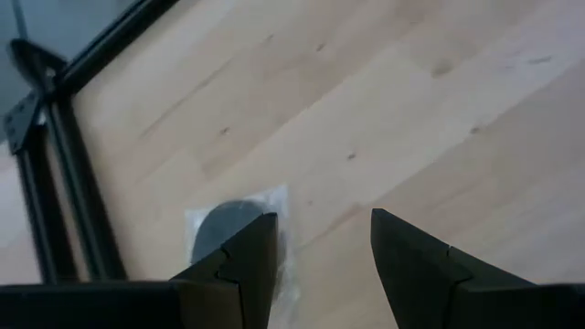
The surface at <228, 180> appears at a camera distance of ten inches.
The surface at <182, 253> and the surface at <480, 26> differ in depth, and the closer of them is the surface at <480, 26>.
Of the surface at <571, 53> and the surface at <19, 271>, the one nearer the lens is the surface at <571, 53>.
Of the two, the surface at <333, 187> and the surface at <127, 153>, the one nearest the camera is the surface at <333, 187>.
